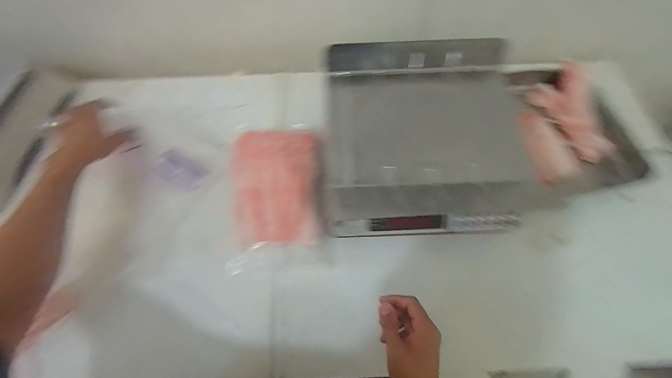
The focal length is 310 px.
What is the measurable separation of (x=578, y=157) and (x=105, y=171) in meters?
0.95

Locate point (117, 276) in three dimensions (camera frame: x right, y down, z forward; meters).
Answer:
(-0.378, 0.152, 0.533)

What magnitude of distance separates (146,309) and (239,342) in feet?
0.56

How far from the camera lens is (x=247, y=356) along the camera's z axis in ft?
1.66

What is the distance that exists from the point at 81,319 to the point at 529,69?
3.341ft

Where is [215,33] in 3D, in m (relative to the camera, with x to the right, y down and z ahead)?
(-0.322, -0.415, 0.821)

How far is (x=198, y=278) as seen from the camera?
536 millimetres

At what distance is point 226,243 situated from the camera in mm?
553

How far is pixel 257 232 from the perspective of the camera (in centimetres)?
55.6

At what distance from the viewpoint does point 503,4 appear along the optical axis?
0.70 meters

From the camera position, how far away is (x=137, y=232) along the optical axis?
56.7 cm

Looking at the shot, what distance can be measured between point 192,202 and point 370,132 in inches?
14.32

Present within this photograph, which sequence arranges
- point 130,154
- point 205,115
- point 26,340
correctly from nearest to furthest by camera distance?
point 26,340, point 130,154, point 205,115

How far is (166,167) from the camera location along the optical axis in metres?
0.63

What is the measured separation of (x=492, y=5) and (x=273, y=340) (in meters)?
0.84

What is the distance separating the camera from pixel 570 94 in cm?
68.4

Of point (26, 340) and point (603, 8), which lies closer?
point (26, 340)

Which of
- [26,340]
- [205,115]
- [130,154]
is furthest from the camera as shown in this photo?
[205,115]

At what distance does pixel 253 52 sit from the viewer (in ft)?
2.94

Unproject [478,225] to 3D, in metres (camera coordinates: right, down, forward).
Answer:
(0.252, 0.065, 0.543)

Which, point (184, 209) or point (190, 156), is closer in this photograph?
point (184, 209)

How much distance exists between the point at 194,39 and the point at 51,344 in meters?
0.72

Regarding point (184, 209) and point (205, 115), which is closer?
point (184, 209)
